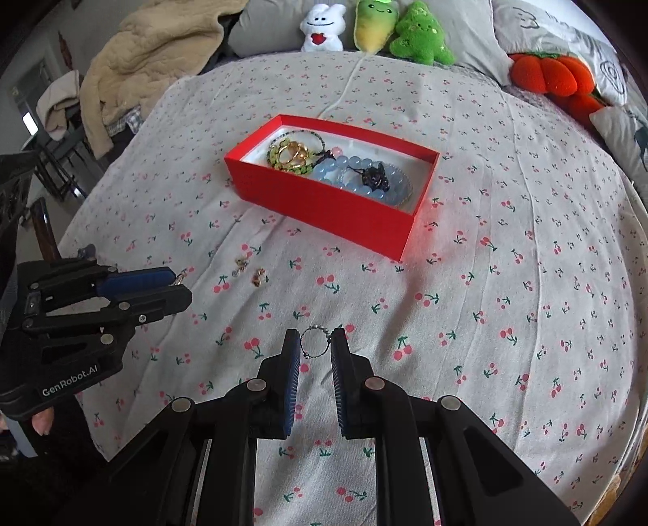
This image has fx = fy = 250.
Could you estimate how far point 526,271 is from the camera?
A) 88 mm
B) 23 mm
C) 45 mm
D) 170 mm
D)
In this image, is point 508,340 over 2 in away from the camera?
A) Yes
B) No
A)
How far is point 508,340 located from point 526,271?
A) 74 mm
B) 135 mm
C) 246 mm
A)
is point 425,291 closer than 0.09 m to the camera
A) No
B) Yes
A)
